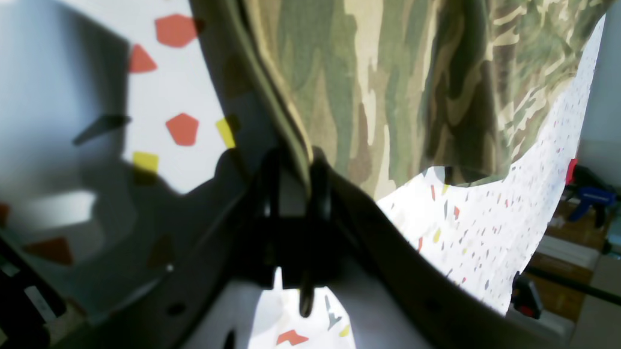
**Less than 5cm between the lens and point [15, 163]? Return a boolean.**
False

**Using depth, how far is point [95, 103] from point [71, 210], in cm?**
Roughly 3.0cm.

**In this photo, does point [8, 233] lie less than 20cm from the point the shot was taken from? Return a boolean.**
True

**depth from camera for point [128, 21]
(in cm)**
Somewhere near 8.0cm.

**Does point [95, 103] lie beyond 3.9cm of the camera? Return a boolean.**
True

**Estimate how far point [10, 184] lies from point [98, 1] in the physical scene. (in cm)**
About 5.1cm, straight-line.

**Checking: how far is point [10, 184] from my camera right now, in cm?**
8.1cm.

